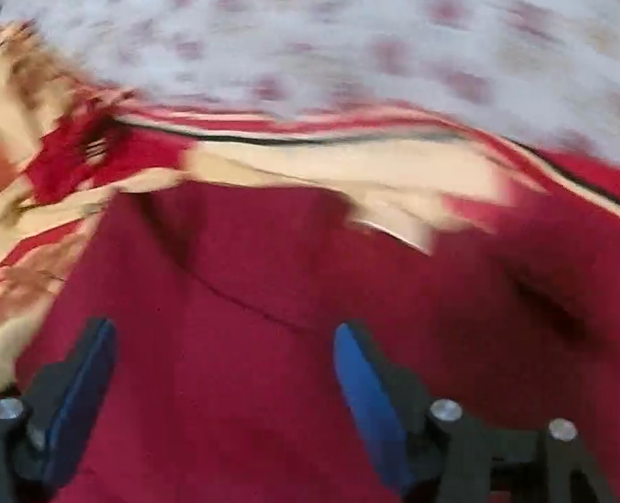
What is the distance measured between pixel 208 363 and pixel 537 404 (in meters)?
0.18

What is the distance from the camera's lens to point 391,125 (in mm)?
315

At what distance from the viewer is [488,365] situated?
206mm

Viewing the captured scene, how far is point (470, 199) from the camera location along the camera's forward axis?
28.7cm

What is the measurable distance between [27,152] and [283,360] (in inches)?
15.48

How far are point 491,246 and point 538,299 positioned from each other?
0.05 m

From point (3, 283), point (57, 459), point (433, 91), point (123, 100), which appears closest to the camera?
point (57, 459)

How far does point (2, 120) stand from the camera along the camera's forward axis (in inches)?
15.54

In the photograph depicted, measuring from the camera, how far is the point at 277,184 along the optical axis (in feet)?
1.11

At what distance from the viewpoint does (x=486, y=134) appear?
0.28m

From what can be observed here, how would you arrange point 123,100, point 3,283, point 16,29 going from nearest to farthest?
point 3,283
point 123,100
point 16,29

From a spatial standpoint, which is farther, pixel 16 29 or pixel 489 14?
pixel 16 29

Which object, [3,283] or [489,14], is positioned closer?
[489,14]

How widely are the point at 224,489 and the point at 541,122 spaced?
301mm

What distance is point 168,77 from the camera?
15.53 inches

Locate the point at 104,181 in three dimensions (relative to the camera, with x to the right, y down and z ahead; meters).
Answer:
(-0.210, -0.071, 0.397)

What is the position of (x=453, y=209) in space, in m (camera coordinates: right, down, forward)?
(0.102, -0.027, 0.288)

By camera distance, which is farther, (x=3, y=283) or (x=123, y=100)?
(x=123, y=100)

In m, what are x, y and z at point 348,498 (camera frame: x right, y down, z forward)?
(0.023, 0.114, 0.174)

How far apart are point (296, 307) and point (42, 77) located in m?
0.45

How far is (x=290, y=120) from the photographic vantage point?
35.3cm

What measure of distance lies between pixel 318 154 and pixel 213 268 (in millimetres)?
128

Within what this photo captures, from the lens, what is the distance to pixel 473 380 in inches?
7.95
